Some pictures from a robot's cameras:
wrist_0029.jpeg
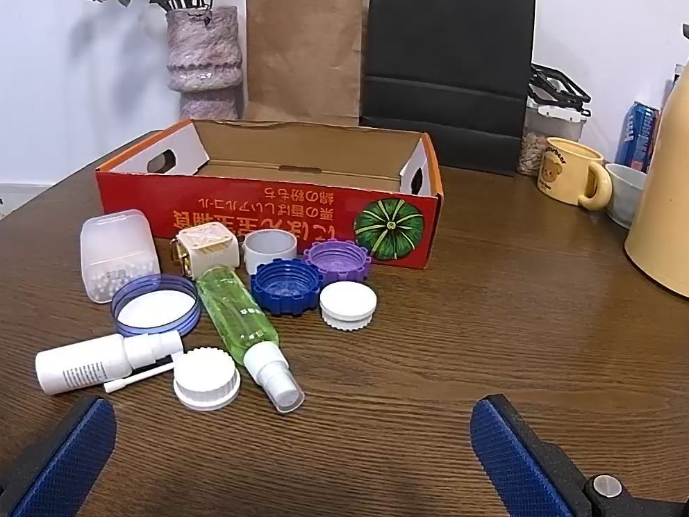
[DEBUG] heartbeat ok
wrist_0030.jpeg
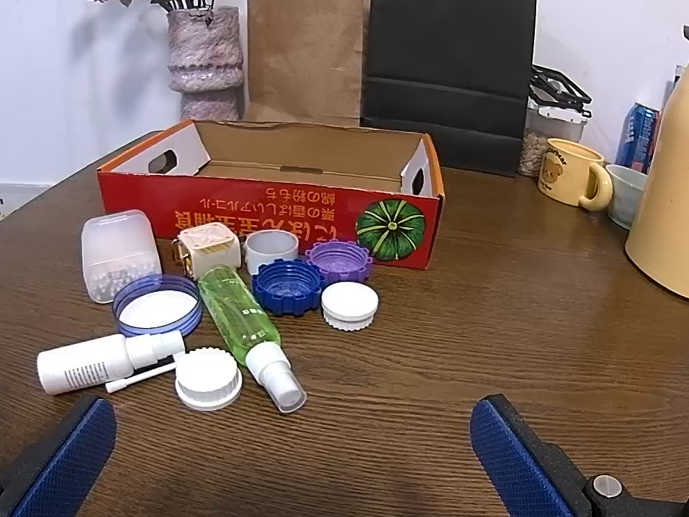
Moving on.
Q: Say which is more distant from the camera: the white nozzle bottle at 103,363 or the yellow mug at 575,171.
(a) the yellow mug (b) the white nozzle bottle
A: a
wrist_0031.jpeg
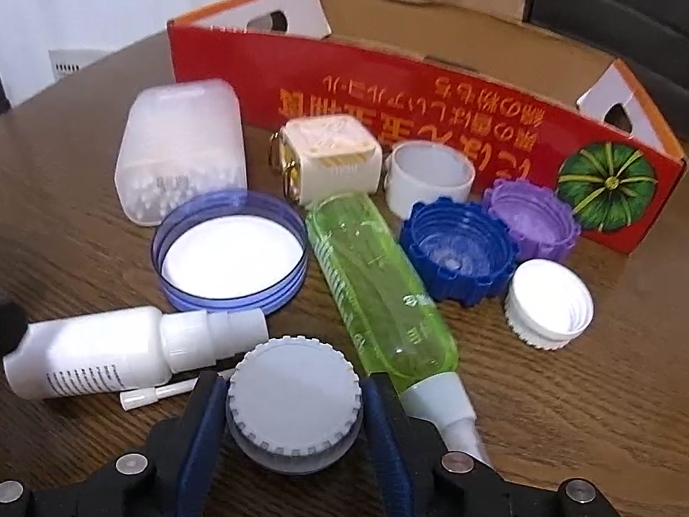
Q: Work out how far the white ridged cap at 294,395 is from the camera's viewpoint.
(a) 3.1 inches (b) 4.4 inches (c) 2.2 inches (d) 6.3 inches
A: b
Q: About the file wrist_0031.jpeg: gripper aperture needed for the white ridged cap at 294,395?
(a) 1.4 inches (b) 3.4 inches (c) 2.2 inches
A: a
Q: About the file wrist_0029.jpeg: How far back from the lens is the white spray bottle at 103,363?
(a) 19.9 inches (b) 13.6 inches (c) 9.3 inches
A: c
